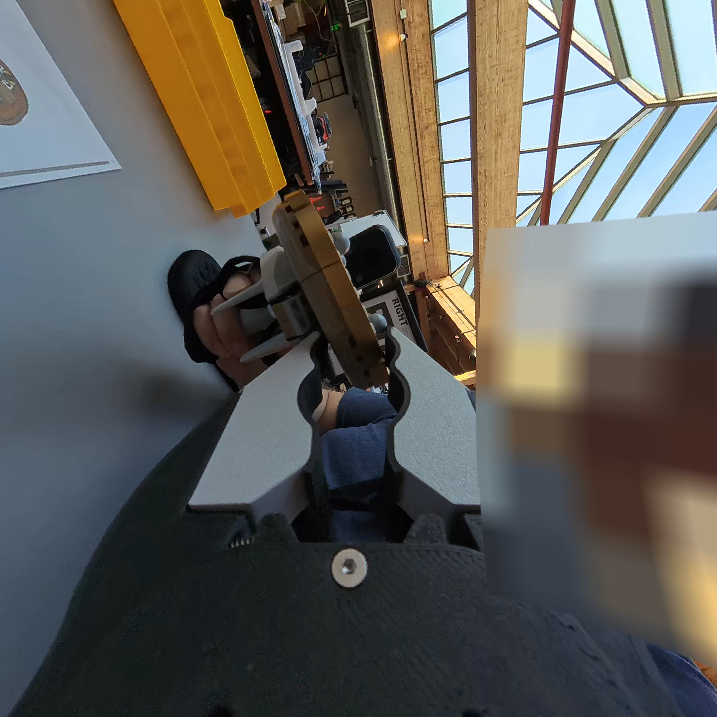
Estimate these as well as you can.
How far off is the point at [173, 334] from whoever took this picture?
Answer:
Approximately 29.4 cm.
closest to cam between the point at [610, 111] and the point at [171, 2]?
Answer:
Closer: the point at [171, 2]
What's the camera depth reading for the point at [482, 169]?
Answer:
Around 397.4 cm.
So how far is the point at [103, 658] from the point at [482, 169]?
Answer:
It comes to 496.8 cm.
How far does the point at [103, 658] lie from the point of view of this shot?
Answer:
Close to 4.1 cm.
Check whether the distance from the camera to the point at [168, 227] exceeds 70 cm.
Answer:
No
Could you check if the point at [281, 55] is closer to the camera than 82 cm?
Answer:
No
